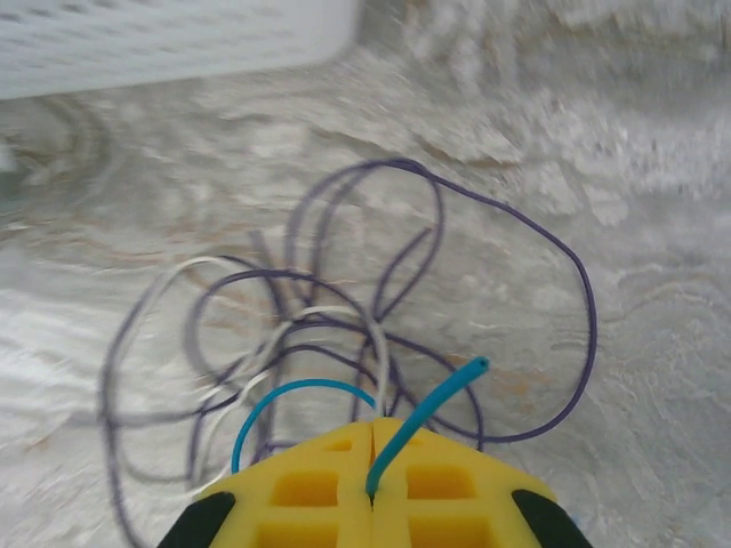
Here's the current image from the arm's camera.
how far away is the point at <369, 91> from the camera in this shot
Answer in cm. roughly 17.6 cm
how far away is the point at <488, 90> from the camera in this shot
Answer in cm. roughly 16.9 cm
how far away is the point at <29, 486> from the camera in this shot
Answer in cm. roughly 16.6 cm
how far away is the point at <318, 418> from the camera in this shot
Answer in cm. roughly 15.6 cm
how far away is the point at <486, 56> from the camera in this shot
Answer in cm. roughly 17.1 cm
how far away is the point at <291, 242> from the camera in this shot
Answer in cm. roughly 16.9 cm
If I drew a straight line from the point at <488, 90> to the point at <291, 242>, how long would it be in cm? roughly 9.4 cm
